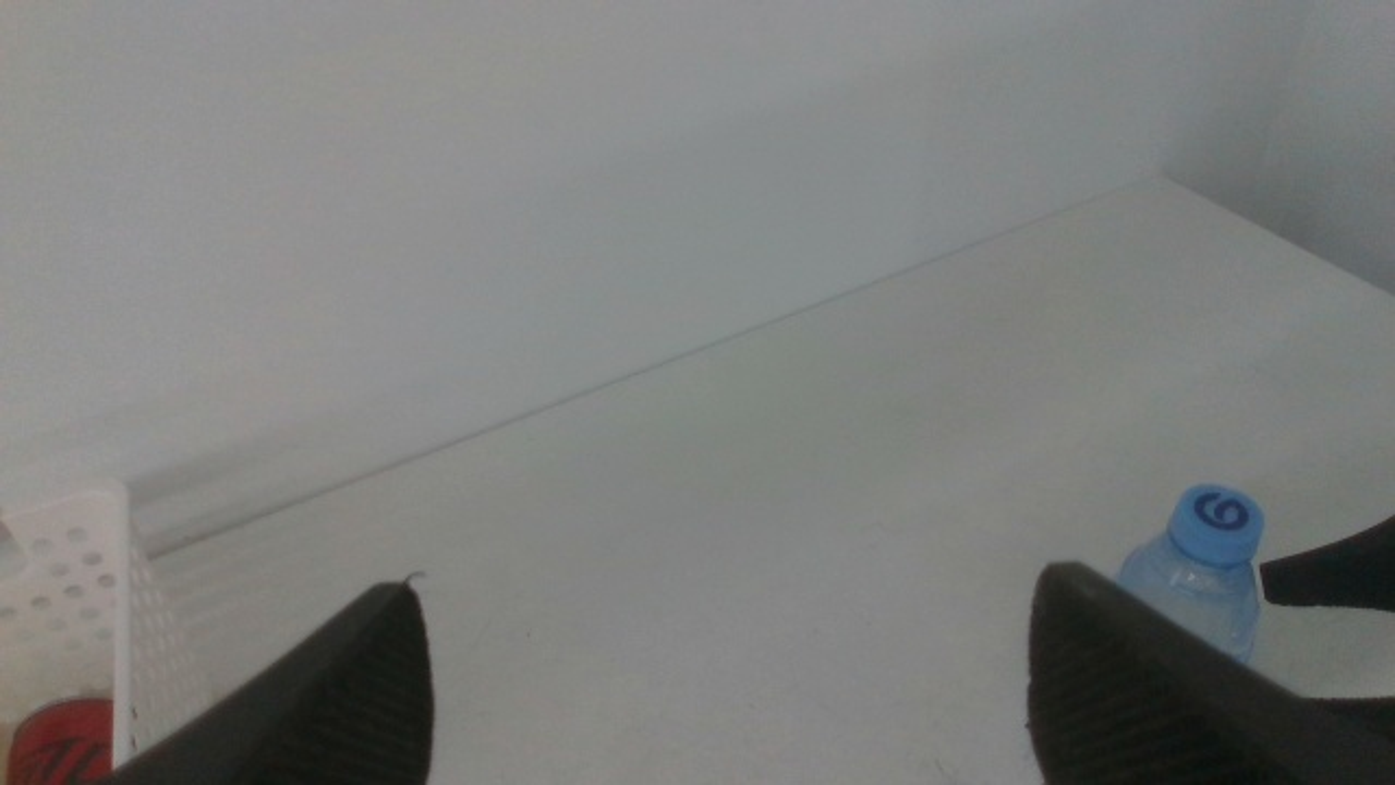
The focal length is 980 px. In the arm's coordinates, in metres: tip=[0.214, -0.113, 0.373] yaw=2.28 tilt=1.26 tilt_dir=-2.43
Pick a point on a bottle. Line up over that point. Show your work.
Bottle: at (1197, 572)
Spot straight below the gripper: below the image
Gap right in the image ≈ 0.205 m
Gap up in the image ≈ 0.209 m
Image right, in the arm's axes = (cos(yaw), sin(yaw)) = (cos(2.28), sin(2.28)) = (-0.651, 0.759)
Image up, in the arm's axes = (-sin(yaw), cos(yaw)) = (-0.759, -0.651)
Move = gap right × image right + gap up × image up = 0.205 × (-0.651, 0.759) + 0.209 × (-0.759, -0.651) = (-0.292, 0.020) m
New position = tip + move = (0.214, -0.113) + (-0.292, 0.020) = (-0.078, -0.093) m
Distance to move = √((-0.292)² + 0.020²) = 0.293 m
Lined up already (within 0.02 m)? 0.293 ≥ 0.02, so no
